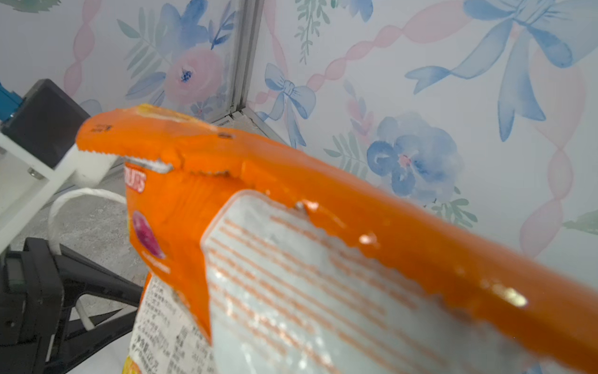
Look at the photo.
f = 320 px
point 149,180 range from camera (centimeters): 8.4
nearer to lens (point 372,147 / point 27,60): point 27,60
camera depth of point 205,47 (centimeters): 63.4
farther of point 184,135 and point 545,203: point 545,203
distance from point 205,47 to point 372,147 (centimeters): 37.3
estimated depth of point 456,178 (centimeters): 53.2
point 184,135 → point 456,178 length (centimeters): 52.2
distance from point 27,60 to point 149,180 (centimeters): 47.6
